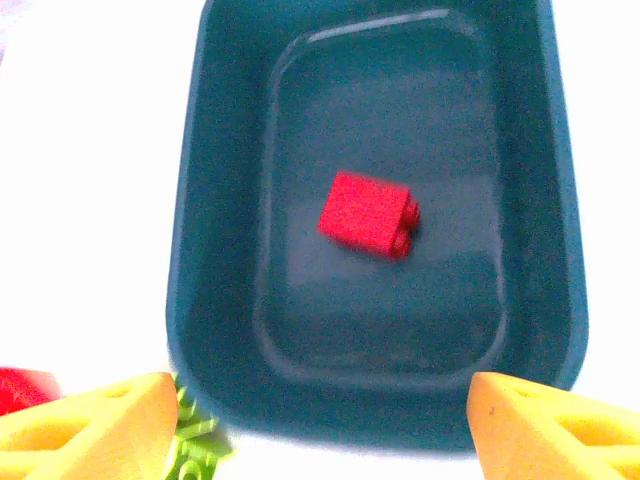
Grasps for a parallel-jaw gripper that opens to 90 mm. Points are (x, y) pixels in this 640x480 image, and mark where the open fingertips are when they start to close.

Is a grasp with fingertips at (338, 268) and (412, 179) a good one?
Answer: Yes

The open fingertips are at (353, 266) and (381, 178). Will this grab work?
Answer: Yes

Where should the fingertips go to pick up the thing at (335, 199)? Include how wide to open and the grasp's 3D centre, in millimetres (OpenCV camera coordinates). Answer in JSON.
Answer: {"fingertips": [[358, 271], [391, 178]], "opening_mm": 54, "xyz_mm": [30, -11, 212]}

